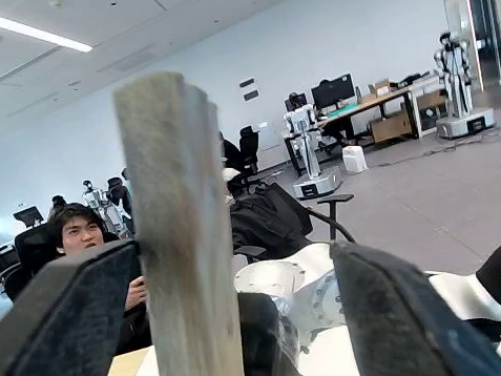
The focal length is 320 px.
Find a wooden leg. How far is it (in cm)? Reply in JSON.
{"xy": [167, 116], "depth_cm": 8.1}
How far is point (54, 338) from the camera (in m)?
0.058
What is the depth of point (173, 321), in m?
0.087
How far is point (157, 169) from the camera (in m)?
0.084
